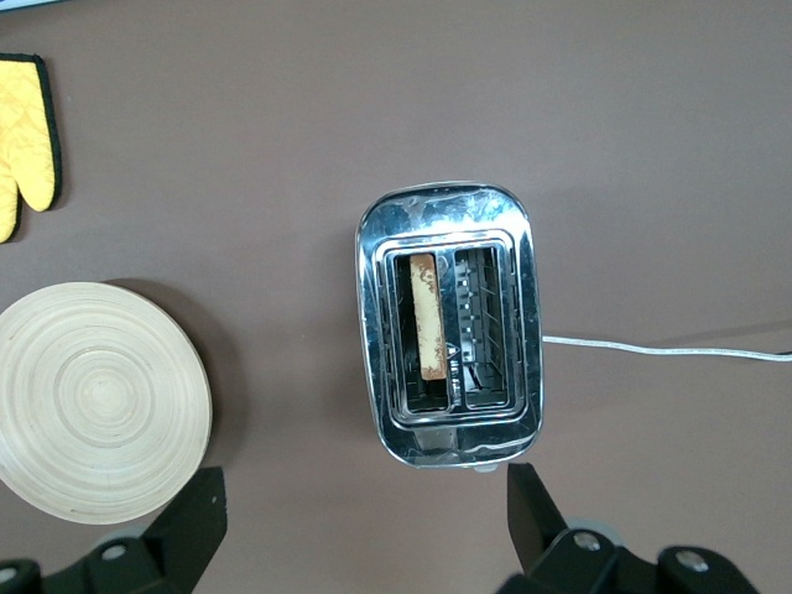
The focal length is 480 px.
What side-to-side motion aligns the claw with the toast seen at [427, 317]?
Roughly 3.8 centimetres right.

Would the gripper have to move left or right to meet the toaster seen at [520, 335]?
Right, I think.

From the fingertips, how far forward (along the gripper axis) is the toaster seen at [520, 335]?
Roughly 25.4 centimetres.

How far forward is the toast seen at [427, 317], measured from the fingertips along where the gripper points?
About 24.8 centimetres, forward only.

